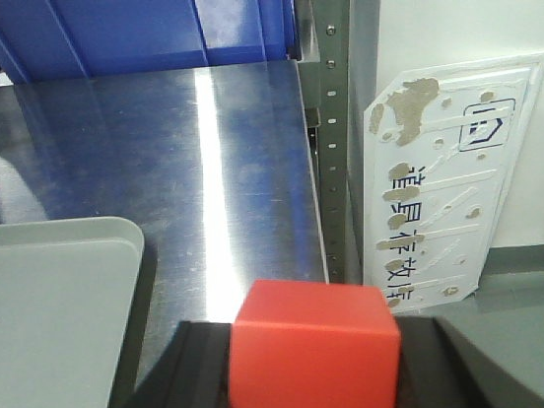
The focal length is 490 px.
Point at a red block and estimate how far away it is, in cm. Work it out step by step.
Location: (313, 355)
Endpoints: (230, 376), (396, 376)
Size in pixels = 396 - 230 = 166 px
Actual size ≈ 3.2 cm
Distance from the camera = focal length · actual size / size in pixels = 490 · 3.2 / 166 = 9.4 cm
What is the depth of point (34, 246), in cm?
36.9
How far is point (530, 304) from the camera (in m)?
1.273
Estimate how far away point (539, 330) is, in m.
1.226
